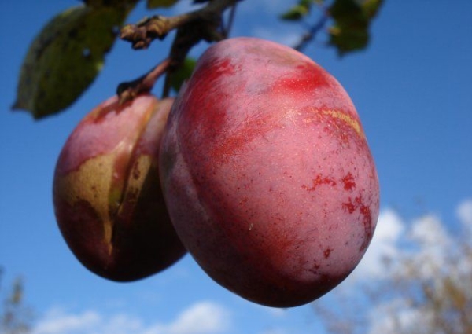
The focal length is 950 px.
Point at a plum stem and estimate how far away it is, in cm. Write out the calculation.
Position in the image: (141, 82)
Endpoints: (119, 97), (171, 62)
Span in pixels = sqrt((171 - 119)^2 + (97 - 62)^2) = 63 px
Actual span: about 1.5 cm
Distance = focal length * actual span / span in pixels = 950 * 1.5 / 63 = 22.6 cm
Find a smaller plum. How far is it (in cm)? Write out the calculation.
Position in the image: (116, 192)
Endpoints: (115, 96), (119, 280)
Span in pixels = sqrt((119 - 115)^2 + (280 - 96)^2) = 184 px
Actual span: about 4.1 cm
Distance = focal length * actual span / span in pixels = 950 * 4.1 / 184 = 21.2 cm
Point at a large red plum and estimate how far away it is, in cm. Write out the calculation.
Position in the image: (268, 172)
Endpoints: (233, 40), (304, 302)
Span in pixels = sqrt((304 - 233)^2 + (302 - 40)^2) = 271 px
Actual span: about 5.1 cm
Distance = focal length * actual span / span in pixels = 950 * 5.1 / 271 = 17.9 cm
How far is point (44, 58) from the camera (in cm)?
26.0
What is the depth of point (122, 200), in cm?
20.9
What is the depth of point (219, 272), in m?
0.18
